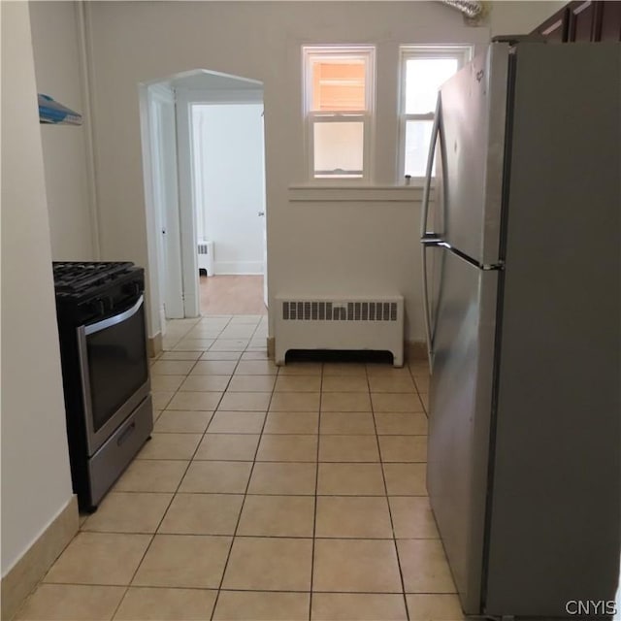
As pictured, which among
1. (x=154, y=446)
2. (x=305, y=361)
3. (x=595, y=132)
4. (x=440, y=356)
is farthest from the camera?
(x=305, y=361)

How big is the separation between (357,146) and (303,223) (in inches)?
28.1

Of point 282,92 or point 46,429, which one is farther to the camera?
point 282,92

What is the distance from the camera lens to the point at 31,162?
1968 mm

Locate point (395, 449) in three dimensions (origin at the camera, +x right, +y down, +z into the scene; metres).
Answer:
(0.44, 0.72, 3.03)

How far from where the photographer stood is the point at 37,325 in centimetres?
201

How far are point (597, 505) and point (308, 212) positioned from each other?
3120 mm

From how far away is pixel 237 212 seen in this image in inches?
341

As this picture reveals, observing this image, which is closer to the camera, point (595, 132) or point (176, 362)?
point (595, 132)

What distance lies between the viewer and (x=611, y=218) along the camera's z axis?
154cm

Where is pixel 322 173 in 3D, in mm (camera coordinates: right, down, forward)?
(93, -1048, 4453)

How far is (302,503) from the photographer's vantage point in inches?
99.5

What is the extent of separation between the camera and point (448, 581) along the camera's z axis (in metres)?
2.02

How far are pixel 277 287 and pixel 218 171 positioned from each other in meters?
4.57

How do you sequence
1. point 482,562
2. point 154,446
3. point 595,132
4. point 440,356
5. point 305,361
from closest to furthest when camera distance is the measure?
point 595,132 → point 482,562 → point 440,356 → point 154,446 → point 305,361

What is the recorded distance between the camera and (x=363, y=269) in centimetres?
447

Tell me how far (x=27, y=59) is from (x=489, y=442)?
192 centimetres

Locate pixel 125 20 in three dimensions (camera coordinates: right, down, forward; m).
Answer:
(-1.31, -2.06, 4.15)

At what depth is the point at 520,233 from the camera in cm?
157

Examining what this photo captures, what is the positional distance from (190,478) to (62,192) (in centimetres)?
225

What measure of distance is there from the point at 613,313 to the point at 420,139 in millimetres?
3034

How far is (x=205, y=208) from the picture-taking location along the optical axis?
8648mm

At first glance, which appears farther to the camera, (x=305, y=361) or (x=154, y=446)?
(x=305, y=361)
